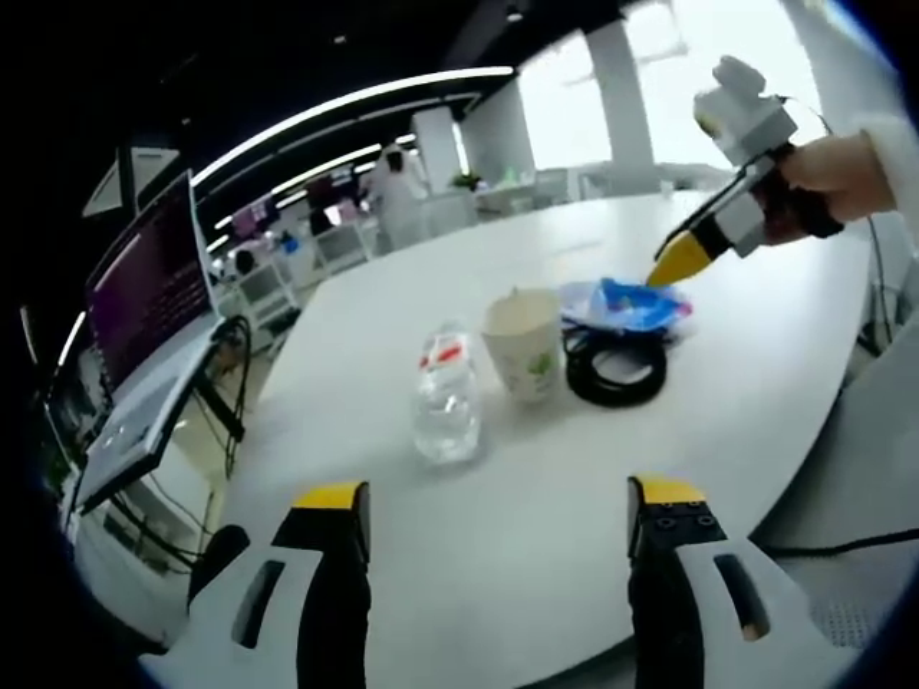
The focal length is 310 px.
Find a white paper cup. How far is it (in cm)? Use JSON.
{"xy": [526, 340], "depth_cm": 22.7}
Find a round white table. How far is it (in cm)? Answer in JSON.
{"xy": [432, 574], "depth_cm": 15.8}
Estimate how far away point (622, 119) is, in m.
2.226
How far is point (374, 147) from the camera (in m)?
4.392
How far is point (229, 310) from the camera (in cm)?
231.0
